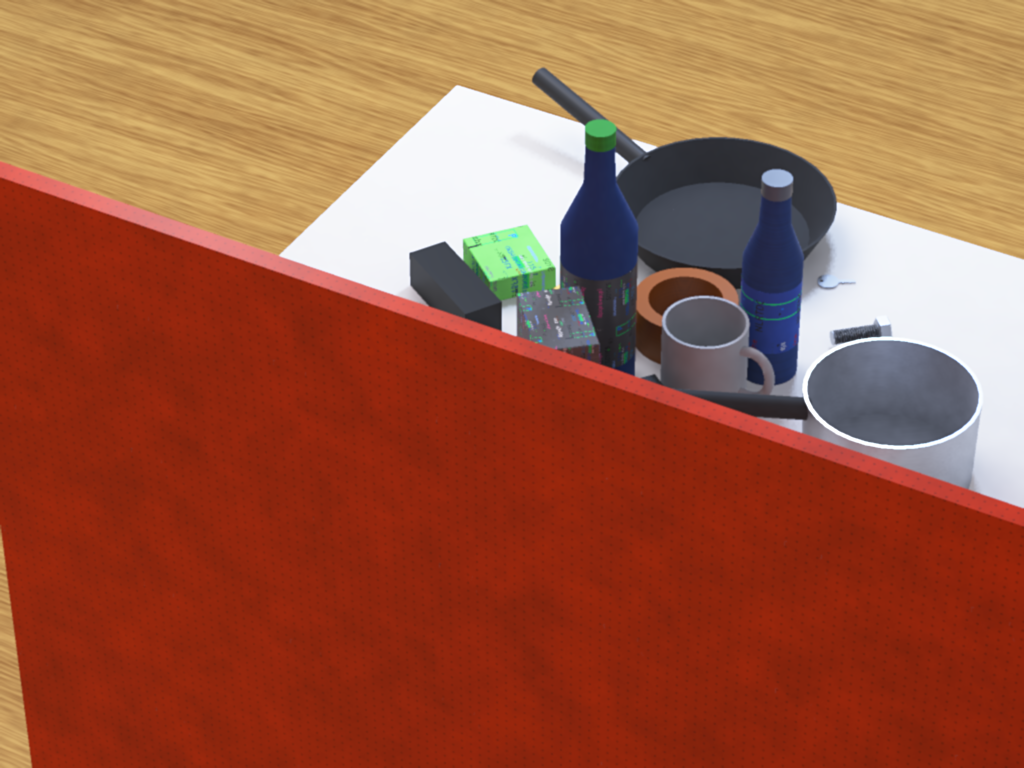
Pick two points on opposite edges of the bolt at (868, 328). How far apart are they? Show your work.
True span ≈ 6.4 cm
Edges: (829, 334), (891, 326)
Span in pixels = √((891 − 829)² + (334 − 326)²) = 63 px
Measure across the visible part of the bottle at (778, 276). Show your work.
True span ≈ 5.9 cm
Edges: (742, 275), (802, 278)
Span in pixels = √((802 − 742)² + (278 − 275)²) = 60 px
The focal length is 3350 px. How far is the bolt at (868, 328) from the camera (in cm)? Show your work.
Distance from the camera = focal length × true span ÷ span in pixels = 3350 × 6.4 ÷ 63 = 340.3 cm
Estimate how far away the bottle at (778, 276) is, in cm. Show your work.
Distance from the camera = focal length × true span ÷ span in pixels = 3350 × 5.9 ÷ 60 = 329.4 cm
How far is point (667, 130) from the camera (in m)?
5.051
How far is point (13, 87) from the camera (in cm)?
515.2
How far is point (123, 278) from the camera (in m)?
2.924
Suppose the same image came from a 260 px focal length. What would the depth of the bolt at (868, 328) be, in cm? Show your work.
Distance from the camera = focal length × true span ÷ span in pixels = 260 × 6.4 ÷ 63 = 26.4 cm
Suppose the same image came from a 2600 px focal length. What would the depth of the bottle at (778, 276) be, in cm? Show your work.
Distance from the camera = focal length × true span ÷ span in pixels = 2600 × 5.9 ÷ 60 = 255.7 cm
